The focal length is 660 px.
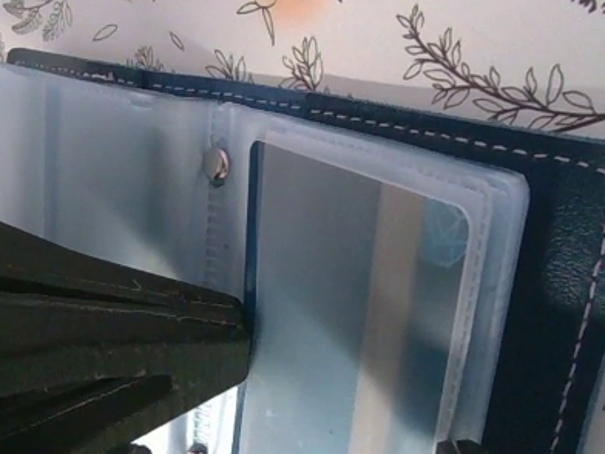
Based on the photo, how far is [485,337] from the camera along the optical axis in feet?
0.308

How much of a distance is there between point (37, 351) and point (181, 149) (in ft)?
0.157

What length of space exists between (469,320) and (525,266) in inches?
0.43

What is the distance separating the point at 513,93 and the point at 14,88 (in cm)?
10.5

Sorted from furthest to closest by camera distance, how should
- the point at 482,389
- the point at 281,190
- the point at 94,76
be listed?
1. the point at 94,76
2. the point at 281,190
3. the point at 482,389

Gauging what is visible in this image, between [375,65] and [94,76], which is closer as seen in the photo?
[375,65]

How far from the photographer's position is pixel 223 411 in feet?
0.482

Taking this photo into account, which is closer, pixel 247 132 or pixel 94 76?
pixel 247 132

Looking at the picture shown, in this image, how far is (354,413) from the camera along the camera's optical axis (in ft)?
0.370

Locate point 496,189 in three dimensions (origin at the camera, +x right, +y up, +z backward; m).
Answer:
(0.026, 0.005, -0.090)

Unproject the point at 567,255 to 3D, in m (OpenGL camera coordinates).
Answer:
(0.036, -0.004, -0.090)

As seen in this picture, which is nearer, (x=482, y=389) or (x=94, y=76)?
(x=482, y=389)

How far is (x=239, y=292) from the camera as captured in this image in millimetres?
134

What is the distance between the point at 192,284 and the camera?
141 mm

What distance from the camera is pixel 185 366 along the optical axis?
124 millimetres

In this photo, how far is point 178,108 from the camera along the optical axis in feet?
0.423

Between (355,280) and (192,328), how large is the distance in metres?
0.034

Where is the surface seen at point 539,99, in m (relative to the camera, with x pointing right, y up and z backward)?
(0.033, 0.018, -0.094)

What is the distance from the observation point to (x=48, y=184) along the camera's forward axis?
0.482 ft

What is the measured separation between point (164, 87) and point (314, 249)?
59mm

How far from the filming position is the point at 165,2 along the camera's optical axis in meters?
0.145

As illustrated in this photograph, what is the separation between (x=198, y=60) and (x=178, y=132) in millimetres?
20

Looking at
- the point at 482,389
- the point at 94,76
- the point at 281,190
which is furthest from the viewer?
the point at 94,76
